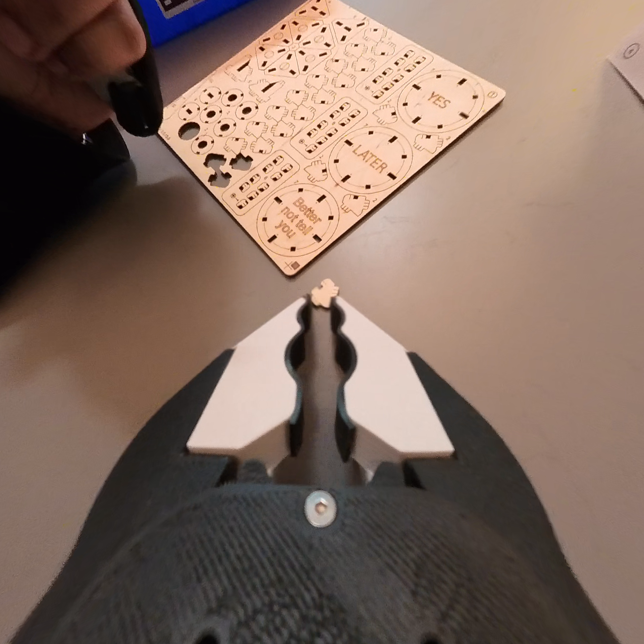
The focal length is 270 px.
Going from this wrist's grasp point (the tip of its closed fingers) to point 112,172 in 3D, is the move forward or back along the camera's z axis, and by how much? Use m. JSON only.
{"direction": "forward", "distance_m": 0.059}

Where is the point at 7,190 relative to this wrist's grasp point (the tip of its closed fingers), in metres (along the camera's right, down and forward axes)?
(-0.188, -0.064, 0.009)

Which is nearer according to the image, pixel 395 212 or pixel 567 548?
pixel 567 548

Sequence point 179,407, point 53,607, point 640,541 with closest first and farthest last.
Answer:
1. point 53,607
2. point 179,407
3. point 640,541

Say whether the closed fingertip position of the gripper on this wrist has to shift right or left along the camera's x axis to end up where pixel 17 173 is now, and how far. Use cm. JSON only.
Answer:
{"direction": "left", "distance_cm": 18.0}

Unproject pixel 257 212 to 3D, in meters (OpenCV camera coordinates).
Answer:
(-0.043, -0.072, 0.178)

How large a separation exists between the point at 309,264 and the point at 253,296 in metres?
0.040

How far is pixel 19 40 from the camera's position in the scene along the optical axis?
110mm

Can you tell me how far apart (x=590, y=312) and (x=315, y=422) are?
0.489ft

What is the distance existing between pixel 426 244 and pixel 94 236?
0.231m

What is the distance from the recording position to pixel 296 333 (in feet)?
0.337

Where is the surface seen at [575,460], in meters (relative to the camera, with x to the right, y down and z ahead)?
(0.113, 0.062, 0.120)

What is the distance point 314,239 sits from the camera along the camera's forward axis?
0.166 m

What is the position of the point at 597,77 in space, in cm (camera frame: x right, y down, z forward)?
(17.1, -15.2, 16.8)

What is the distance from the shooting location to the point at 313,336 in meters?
0.153

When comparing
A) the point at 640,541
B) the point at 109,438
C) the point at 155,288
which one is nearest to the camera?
the point at 640,541

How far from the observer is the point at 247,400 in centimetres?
7.6

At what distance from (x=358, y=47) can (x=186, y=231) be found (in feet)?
0.617

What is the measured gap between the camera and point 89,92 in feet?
0.481

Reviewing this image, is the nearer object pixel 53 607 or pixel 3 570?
pixel 53 607

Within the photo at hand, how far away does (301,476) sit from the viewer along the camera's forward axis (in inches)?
5.33

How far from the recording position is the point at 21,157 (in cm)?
15.6

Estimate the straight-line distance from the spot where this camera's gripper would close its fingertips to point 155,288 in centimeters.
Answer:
11.3

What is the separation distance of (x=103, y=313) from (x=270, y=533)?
19.4 centimetres

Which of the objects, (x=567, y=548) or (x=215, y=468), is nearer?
(x=215, y=468)

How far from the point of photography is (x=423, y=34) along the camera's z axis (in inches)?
7.84

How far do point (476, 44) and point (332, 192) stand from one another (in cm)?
15.2
